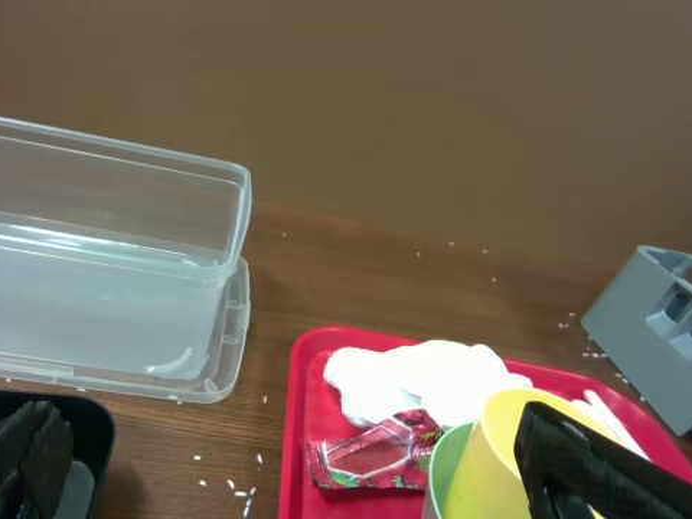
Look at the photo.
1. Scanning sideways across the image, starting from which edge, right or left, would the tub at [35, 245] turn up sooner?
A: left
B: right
A
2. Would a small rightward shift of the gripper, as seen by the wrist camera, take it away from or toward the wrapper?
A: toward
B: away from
A
